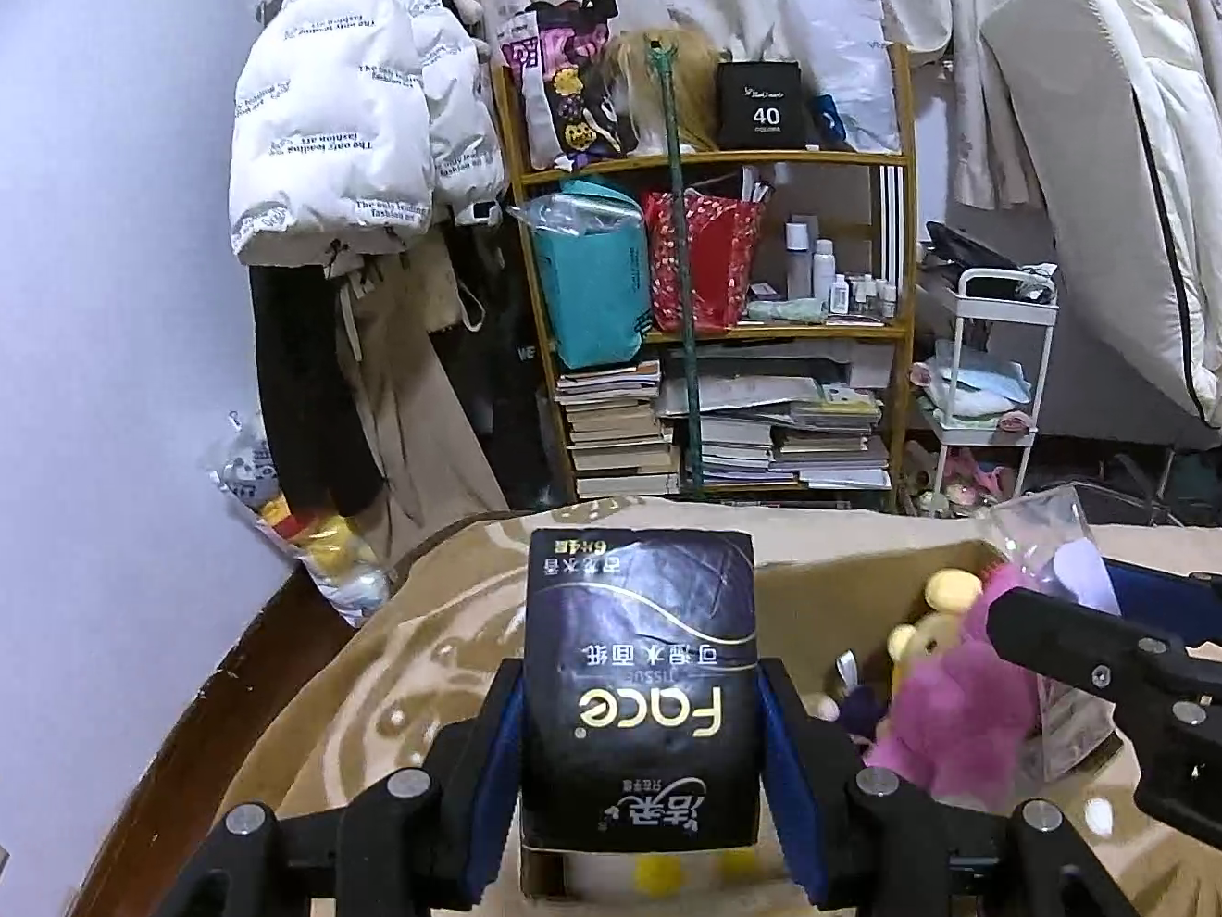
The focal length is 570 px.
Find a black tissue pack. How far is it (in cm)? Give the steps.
Location: (642, 752)
Edge pixels: (526, 688), (759, 692)
Apparent size = √((759 − 526)² + (692 − 688)²) = 233 px
True size ≈ 4.4 cm
Depth = focal length × true size ÷ apparent size = 570 × 4.4 ÷ 233 = 10.8 cm
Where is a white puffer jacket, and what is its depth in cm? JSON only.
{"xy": [364, 124], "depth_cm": 52.6}
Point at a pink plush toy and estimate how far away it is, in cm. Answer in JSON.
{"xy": [966, 709], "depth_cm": 17.0}
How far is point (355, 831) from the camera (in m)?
0.063
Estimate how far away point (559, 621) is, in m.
0.106
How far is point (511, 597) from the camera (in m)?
0.466
